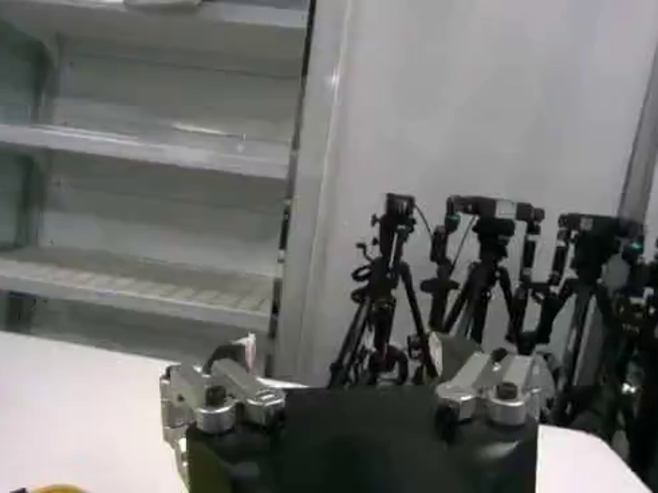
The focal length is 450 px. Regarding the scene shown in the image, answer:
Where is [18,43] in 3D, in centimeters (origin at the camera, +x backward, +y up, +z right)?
(-132.2, 59.7, -91.6)

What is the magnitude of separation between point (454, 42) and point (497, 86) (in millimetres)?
206

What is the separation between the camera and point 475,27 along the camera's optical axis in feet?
4.83

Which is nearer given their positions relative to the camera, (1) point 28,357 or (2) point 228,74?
(1) point 28,357

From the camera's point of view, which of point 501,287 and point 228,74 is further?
point 228,74

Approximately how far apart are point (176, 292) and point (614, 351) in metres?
1.10

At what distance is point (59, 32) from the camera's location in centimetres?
136.0

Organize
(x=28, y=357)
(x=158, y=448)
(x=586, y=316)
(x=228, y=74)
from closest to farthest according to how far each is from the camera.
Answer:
(x=158, y=448) < (x=28, y=357) < (x=586, y=316) < (x=228, y=74)

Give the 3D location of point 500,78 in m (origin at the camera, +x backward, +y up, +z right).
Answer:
(-1.488, 0.565, 0.579)

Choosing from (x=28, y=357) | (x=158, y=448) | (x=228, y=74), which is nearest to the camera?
(x=158, y=448)

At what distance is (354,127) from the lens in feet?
4.99

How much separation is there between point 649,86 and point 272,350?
1.50m

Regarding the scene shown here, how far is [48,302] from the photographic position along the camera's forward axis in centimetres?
147.0

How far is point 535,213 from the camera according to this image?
1.19 meters

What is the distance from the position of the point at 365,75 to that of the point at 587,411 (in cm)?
118.8

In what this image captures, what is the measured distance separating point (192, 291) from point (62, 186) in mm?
649

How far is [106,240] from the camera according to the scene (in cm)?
145.4

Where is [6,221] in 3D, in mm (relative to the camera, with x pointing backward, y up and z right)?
(-1368, 76, -991)

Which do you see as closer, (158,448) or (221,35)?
(158,448)

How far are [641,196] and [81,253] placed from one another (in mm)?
1877

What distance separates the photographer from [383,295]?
1053 mm

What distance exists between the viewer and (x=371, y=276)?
1.12m

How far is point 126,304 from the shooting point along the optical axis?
1.08m
